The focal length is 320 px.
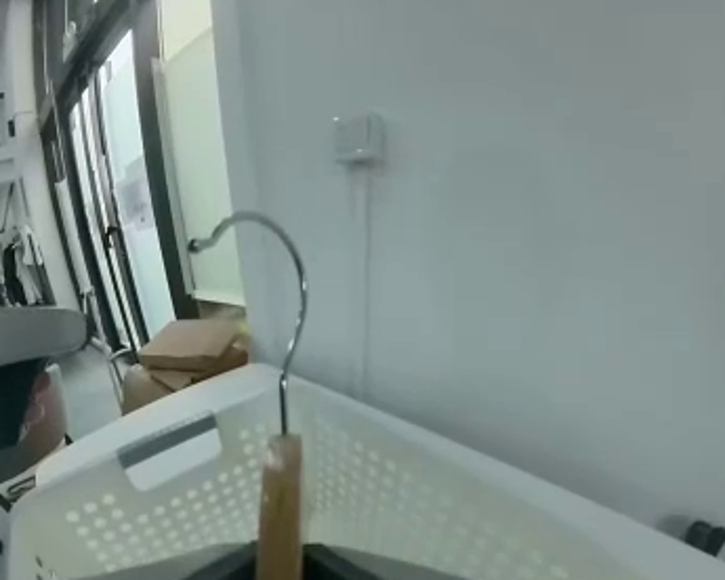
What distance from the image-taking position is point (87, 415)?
1.579 meters

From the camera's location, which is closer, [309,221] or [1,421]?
[1,421]

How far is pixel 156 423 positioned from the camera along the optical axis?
52.3cm

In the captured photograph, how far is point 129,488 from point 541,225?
61.6 centimetres

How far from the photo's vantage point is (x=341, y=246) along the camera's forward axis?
2.280ft

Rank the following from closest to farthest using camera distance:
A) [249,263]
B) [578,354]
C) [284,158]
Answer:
[578,354], [284,158], [249,263]

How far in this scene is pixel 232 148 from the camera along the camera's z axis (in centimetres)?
76.3

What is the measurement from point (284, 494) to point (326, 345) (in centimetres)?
69.7

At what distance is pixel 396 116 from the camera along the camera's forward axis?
1.906ft

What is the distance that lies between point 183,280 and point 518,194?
163.5 centimetres

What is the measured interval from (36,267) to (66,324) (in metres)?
3.843

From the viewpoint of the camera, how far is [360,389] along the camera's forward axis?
74.3 cm

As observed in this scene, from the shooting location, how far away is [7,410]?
0.356ft

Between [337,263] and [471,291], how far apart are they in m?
0.285

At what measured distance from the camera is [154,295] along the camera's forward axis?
1819 mm

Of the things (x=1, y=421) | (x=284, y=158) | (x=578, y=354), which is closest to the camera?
(x=1, y=421)

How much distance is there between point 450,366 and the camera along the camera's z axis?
2.020ft

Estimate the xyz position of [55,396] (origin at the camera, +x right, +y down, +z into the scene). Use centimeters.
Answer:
(-100.9, 28.8, 70.6)

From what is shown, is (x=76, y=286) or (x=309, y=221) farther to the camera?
(x=76, y=286)

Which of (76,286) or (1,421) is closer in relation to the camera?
(1,421)

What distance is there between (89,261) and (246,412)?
3013 mm

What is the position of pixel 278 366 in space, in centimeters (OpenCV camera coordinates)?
(-23.5, 21.2, 85.6)

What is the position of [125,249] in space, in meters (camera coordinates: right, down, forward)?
(-1.595, -0.379, 1.868)
